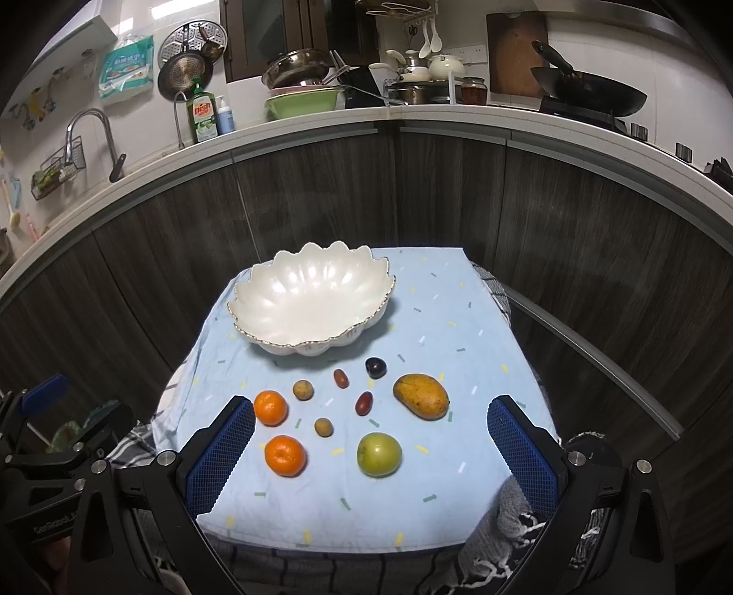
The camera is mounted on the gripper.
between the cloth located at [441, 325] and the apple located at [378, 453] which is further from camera It would be the cloth.
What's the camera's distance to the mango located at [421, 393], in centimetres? Somewhere near 32.1 centimetres.
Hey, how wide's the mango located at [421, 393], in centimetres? Something like 4.8 centimetres.
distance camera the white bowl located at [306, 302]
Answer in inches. Estimated at 20.4 inches.
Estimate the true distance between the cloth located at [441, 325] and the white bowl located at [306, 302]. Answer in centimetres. ~24.7 centimetres
